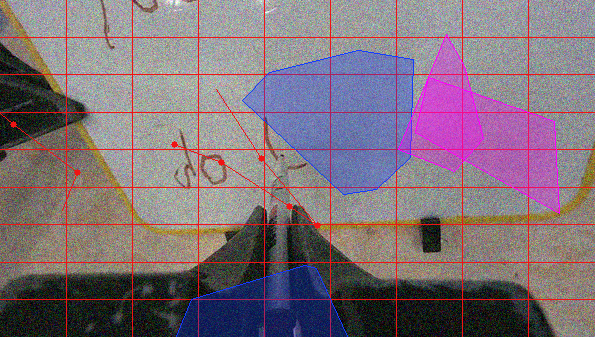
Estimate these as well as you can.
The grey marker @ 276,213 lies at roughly 13 cm from the camera.
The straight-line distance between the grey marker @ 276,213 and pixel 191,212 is 17 cm.
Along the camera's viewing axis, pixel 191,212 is 28 cm out.
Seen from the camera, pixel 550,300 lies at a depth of 23 cm.
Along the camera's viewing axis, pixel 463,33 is 17 cm out.
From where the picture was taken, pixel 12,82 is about 22 cm away.
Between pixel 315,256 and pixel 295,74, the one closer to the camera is pixel 315,256.
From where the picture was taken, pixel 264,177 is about 25 cm away.
